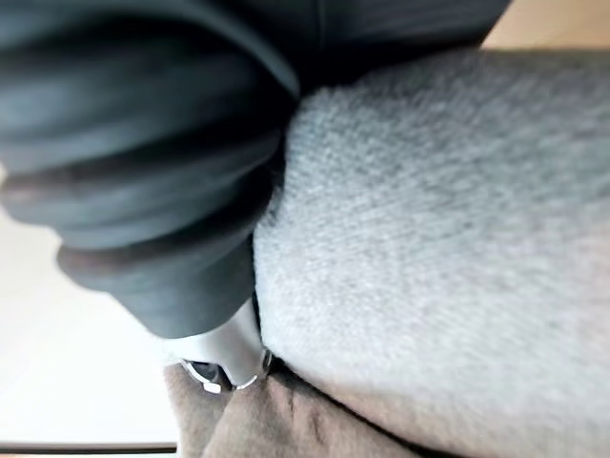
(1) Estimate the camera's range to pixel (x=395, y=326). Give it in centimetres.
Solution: 7 cm
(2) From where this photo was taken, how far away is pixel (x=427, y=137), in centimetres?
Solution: 6 cm
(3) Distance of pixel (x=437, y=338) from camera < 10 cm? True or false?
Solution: True
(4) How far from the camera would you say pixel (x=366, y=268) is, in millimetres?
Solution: 67 mm
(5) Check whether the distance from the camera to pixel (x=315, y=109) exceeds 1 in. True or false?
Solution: True
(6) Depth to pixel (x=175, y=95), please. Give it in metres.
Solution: 0.04 m
